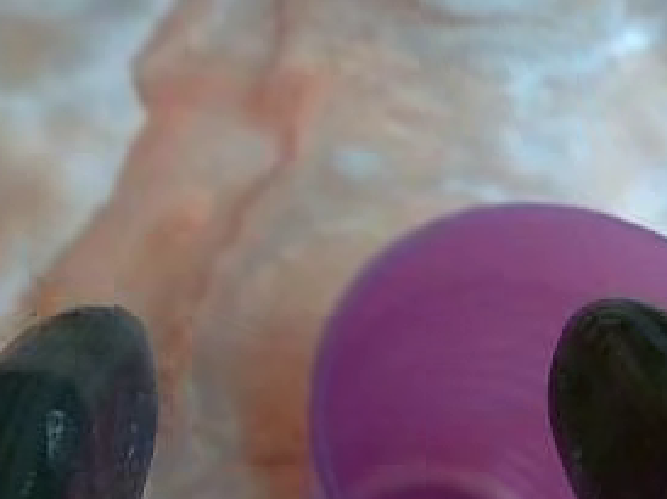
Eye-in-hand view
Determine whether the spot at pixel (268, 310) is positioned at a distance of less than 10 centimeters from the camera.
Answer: no
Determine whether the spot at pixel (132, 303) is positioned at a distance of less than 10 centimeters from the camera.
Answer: no
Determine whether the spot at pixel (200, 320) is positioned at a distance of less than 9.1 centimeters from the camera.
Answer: no
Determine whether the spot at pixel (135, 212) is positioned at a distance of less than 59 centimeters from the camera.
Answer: yes
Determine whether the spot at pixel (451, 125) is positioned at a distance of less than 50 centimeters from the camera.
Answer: yes
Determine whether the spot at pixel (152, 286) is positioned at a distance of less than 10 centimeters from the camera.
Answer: no
